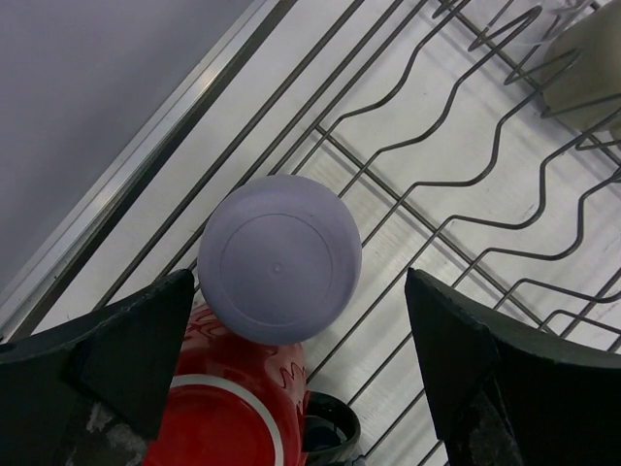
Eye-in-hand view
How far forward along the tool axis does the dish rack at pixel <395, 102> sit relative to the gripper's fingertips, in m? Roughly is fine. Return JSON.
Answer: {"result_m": 0.15}
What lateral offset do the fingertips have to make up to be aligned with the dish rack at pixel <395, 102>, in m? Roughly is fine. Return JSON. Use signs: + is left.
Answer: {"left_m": -0.06}
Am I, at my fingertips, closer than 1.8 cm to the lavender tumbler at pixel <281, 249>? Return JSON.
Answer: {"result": false}
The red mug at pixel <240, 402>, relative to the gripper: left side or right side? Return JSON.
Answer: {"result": "left"}
